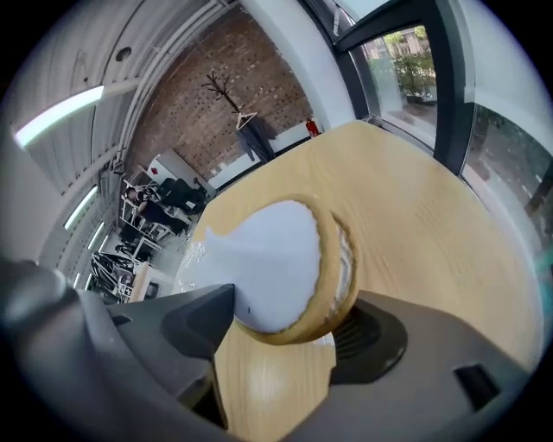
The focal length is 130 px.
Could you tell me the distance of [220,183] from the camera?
2890mm

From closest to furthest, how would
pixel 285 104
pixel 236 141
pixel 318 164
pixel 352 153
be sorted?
pixel 352 153 → pixel 318 164 → pixel 285 104 → pixel 236 141

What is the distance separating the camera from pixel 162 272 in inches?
91.28

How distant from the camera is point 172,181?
1.536 meters

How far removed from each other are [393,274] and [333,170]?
0.180 metres

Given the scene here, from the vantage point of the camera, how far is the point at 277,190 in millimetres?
263

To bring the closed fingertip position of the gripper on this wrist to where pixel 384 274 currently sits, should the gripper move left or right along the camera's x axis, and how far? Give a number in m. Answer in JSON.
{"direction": "right", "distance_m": 0.101}

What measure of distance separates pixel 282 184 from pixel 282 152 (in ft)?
7.583

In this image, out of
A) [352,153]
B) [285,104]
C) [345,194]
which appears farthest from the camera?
[285,104]

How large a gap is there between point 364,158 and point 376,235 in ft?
0.474

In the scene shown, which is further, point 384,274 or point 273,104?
point 273,104

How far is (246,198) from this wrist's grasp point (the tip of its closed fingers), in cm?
24.9

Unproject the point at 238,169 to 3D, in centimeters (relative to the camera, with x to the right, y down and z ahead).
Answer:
(-82.1, -111.5, 260.6)

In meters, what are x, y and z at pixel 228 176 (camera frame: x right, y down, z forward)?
(-1.100, -1.022, 2.744)

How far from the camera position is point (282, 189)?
10.07 inches

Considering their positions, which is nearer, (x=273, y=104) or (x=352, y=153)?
(x=352, y=153)

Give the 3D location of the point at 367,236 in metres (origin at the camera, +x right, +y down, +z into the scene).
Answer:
(0.093, 0.015, 0.119)

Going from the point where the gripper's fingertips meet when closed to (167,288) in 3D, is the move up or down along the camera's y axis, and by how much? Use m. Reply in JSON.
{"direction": "down", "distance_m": 1.168}

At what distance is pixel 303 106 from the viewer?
1.611m

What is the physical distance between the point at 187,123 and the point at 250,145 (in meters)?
1.342

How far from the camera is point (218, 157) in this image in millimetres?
2373

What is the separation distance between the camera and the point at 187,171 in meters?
2.376

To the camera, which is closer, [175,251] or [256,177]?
[256,177]

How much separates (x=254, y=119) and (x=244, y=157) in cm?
81.5

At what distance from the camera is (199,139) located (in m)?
2.051

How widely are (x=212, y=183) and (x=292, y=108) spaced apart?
2327 millimetres

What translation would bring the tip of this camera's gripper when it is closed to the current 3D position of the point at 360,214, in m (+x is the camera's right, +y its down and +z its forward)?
(0.103, -0.062, 0.030)
